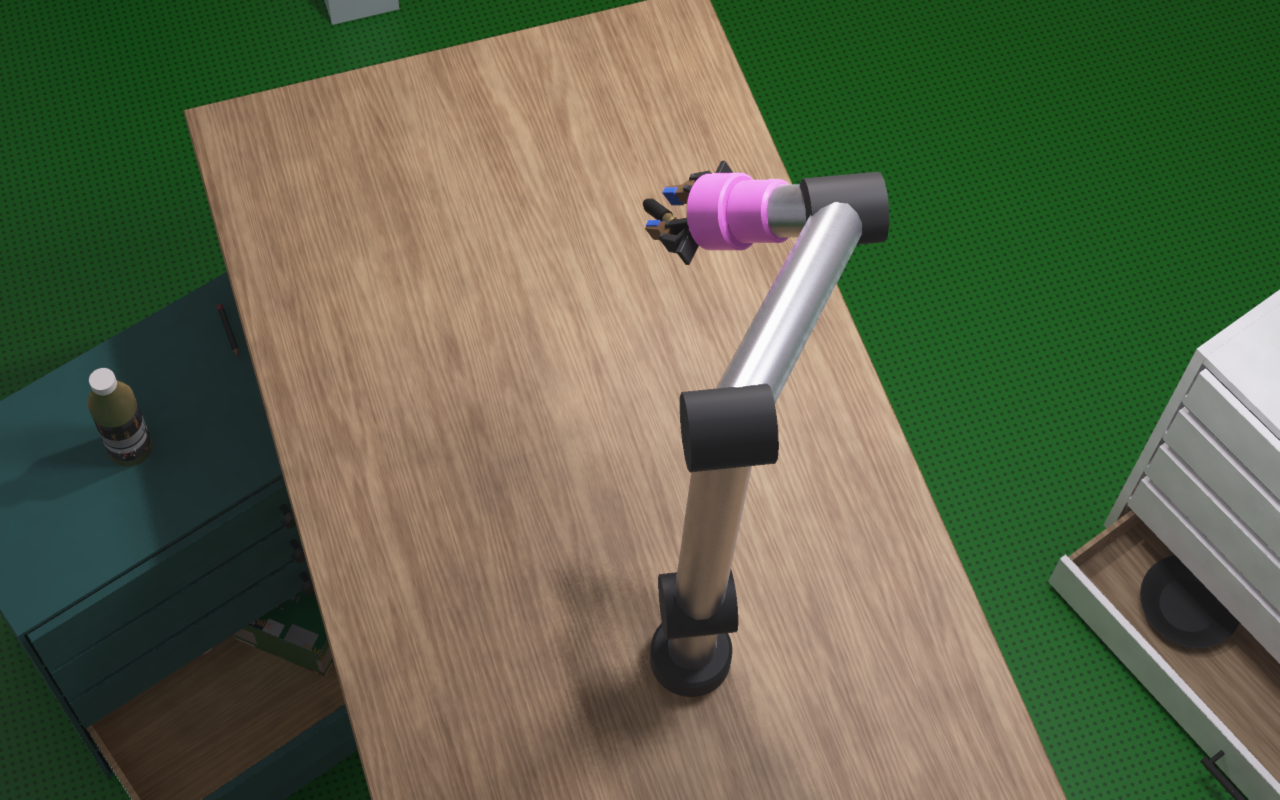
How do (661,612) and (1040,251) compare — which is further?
(1040,251)

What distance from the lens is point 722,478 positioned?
5.482 feet

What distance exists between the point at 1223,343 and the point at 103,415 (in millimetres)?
1433

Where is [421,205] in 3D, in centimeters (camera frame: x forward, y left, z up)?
(242.4, 26.6, 23.7)

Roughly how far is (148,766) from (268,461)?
0.524 meters

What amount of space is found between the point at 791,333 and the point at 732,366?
6.8 cm

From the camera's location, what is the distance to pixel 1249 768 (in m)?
2.796

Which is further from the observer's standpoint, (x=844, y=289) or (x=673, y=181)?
(x=844, y=289)

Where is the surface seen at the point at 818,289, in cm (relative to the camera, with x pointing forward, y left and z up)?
(175.0, -15.7, 9.7)

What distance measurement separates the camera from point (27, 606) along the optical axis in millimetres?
2393

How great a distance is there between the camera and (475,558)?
2195 mm

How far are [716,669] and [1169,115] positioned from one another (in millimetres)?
1787

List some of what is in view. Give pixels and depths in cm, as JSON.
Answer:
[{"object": "plug", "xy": [657, 210], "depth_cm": 199.2}]

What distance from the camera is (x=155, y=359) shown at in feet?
8.418

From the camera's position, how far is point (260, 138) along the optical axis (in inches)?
97.10

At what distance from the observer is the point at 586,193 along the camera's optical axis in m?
2.440

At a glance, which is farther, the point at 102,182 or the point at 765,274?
the point at 102,182

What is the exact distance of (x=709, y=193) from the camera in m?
1.918
